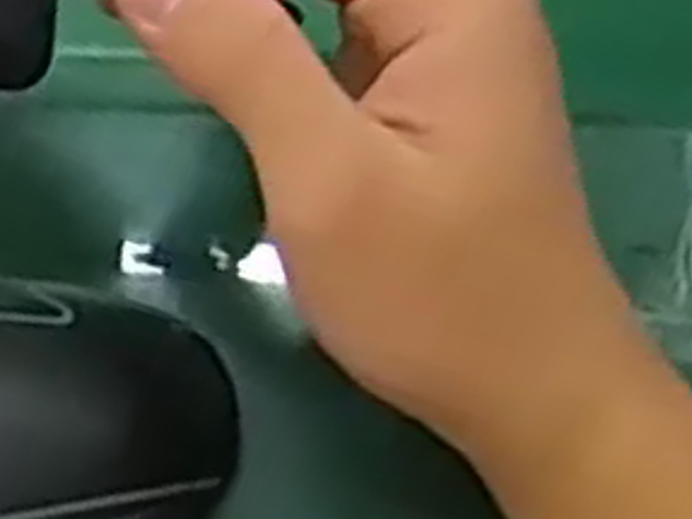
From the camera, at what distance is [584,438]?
0.31m

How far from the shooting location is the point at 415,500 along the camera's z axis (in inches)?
14.88

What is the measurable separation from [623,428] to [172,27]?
0.376 ft

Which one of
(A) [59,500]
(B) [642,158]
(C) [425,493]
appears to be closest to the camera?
(A) [59,500]

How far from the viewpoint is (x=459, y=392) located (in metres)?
0.31

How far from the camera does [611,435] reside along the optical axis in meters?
0.31

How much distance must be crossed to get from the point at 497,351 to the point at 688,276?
0.10 m

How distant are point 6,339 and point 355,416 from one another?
88mm

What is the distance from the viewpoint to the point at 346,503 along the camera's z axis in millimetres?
383

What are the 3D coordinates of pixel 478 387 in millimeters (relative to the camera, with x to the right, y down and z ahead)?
(26, 25, 314)

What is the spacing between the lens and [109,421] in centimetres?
34.5

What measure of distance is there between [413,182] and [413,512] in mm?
110

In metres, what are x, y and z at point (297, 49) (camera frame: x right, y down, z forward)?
(-0.009, -0.038, 0.293)

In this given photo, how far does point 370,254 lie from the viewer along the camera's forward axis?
30.0 cm

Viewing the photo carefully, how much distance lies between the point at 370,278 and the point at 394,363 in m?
0.02

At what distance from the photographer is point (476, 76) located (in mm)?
298

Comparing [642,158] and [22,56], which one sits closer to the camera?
[22,56]

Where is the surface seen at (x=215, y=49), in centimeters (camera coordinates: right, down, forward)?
(-2.4, -3.8, 29.3)

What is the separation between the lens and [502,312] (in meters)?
0.31

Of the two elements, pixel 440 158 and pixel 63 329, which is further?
pixel 63 329

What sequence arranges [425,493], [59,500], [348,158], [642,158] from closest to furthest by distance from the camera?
[348,158] < [59,500] < [425,493] < [642,158]

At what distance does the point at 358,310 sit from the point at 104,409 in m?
0.07

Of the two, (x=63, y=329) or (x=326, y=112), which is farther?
(x=63, y=329)
